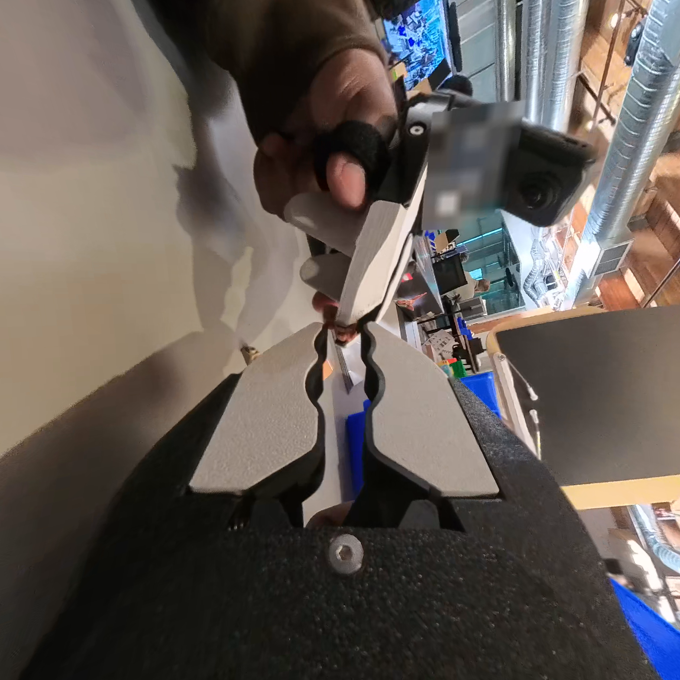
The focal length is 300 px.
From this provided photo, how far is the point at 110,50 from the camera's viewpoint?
0.505 feet

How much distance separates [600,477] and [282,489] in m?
0.634

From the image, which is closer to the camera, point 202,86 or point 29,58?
point 29,58

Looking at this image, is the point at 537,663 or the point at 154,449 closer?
the point at 537,663

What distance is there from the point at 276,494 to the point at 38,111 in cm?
16.5

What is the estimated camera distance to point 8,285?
0.315ft

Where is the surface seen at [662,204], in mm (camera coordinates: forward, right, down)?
(3609, 3940, -1651)

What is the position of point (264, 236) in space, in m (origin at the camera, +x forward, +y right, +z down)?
(0.236, -0.059, -0.080)

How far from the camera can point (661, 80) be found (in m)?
2.150

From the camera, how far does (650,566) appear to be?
1.139 metres

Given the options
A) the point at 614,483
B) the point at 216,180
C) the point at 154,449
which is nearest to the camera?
the point at 154,449

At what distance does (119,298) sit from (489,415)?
0.144 m

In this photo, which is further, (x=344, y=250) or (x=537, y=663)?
(x=344, y=250)

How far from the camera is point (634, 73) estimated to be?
233.7 cm

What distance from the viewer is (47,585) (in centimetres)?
8.5

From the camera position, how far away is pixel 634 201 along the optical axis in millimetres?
3059

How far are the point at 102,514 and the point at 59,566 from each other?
0.049ft

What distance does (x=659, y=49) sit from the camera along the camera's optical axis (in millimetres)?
2052

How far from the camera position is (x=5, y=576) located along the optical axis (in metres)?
0.079

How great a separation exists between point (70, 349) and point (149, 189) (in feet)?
0.301

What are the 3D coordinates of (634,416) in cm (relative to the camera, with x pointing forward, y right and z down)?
(50.2, 50.6, 13.2)

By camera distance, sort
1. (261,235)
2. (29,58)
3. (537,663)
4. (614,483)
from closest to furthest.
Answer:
(537,663) → (29,58) → (261,235) → (614,483)
